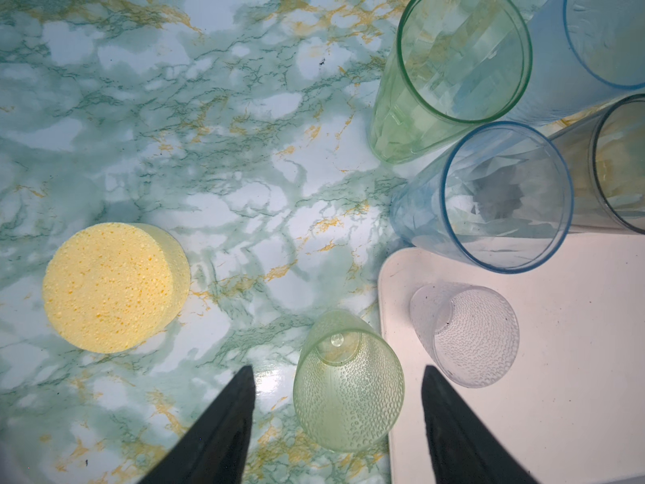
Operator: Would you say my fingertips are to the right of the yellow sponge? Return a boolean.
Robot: true
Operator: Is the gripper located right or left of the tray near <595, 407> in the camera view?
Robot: left
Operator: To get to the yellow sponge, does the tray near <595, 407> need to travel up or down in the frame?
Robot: up
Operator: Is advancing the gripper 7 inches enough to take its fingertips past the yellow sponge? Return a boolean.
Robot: true
